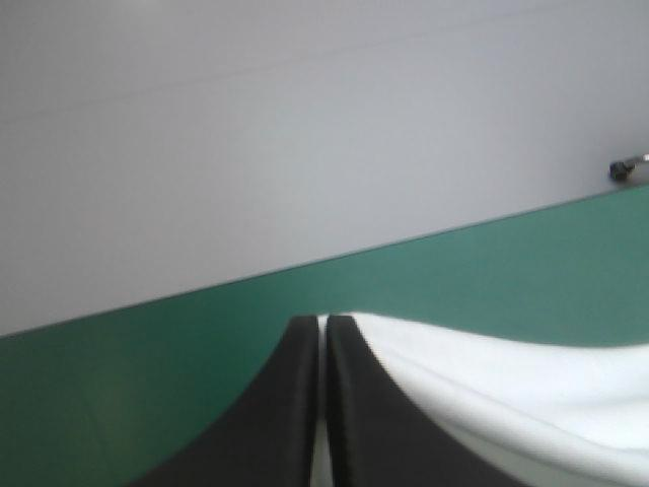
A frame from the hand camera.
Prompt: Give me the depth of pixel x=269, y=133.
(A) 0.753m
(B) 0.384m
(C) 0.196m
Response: A

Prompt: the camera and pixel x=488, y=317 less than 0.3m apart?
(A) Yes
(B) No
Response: B

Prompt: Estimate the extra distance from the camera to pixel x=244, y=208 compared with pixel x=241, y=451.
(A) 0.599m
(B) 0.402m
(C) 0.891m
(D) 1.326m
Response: A

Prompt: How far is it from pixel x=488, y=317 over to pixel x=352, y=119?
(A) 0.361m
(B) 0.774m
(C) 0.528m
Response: A

